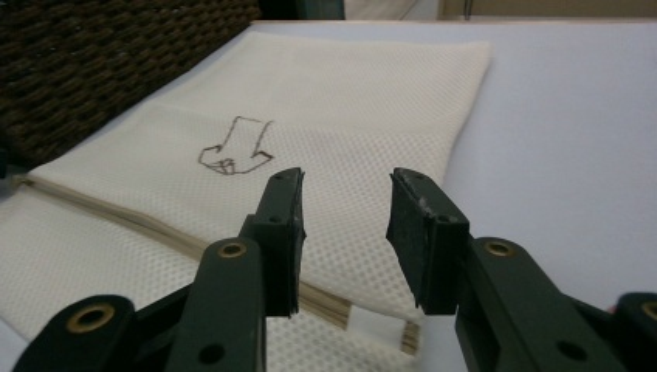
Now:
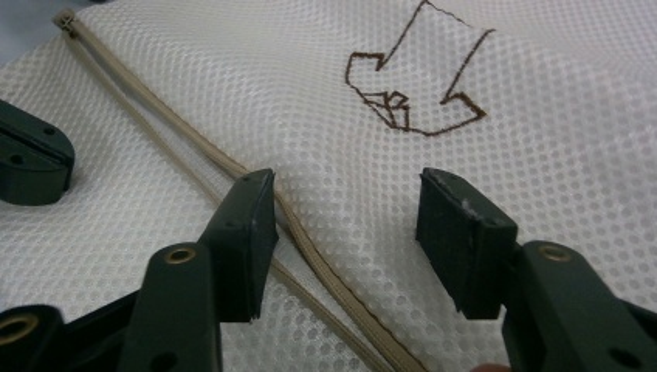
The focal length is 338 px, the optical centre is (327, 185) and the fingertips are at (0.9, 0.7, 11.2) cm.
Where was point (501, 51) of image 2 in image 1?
[276, 129]
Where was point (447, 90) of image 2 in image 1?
[253, 151]
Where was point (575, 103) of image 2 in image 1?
[318, 142]
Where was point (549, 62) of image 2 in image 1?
[302, 128]
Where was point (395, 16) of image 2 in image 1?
[224, 127]
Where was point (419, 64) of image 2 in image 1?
[238, 144]
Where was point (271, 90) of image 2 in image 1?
[161, 180]
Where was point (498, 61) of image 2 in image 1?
[275, 133]
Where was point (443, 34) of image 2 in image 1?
[248, 128]
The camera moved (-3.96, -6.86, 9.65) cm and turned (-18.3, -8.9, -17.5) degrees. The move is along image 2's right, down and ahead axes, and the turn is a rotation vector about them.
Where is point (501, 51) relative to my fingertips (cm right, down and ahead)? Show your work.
Same point in image 1: (276, 129)
Lens distortion: small
With the camera's turn undone = (276, 129) rotated by (18.3, 8.9, 17.5) degrees = (365, 4)
Shift in x = 365 - 501 = -136 px
Pixels from centre = 365 - 327 = 38 px
Depth = (focal length · move right - pixels from centre · move ahead) / shift = (338 · (-3.96) - 38 · 9.65) / (-136) = (-1338.48 - 366.7) / (-136) = -1705.18 / (-136) = 12.5 cm
Right of the camera = (x - centre x) · depth / focal length = (501 - 327) · 12.5 / 338 = 6.4 cm
Down from the camera = (y - centre y) · depth / focal length = (51 - 185) · 12.5 / 338 = -5.0 cm
From the fingertips = (right, down, depth) - fingertips = (6.4, -5.0, 12.5) - (0.9, 0.7, 11.2) = (5.5, -5.7, 1.3) cm
Between the fingers? no
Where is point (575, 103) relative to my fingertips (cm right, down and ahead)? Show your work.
Same point in image 1: (318, 142)
Lens distortion: small
With the camera's turn undone = (318, 142) rotated by (18.3, 8.9, 17.5) degrees = (405, 32)
Shift in x = 405 - 575 = -170 px
Pixels from centre = 405 - 327 = 78 px
Depth = (focal length · move right - pixels from centre · move ahead) / shift = (338 · (-3.96) - 78 · 9.65) / (-170) = (-1338.48 - 752.7) / (-170) = -2091.18 / (-170) = 12.3 cm
Right of the camera = (x - centre x) · depth / focal length = (575 - 327) · 12.3 / 338 = 9.0 cm
Down from the camera = (y - centre y) · depth / focal length = (103 - 185) · 12.3 / 338 = -3.0 cm
From the fingertips = (right, down, depth) - fingertips = (9.0, -3.0, 12.3) - (0.9, 0.7, 11.2) = (8.1, -3.7, 1.1) cm
Between the fingers? no
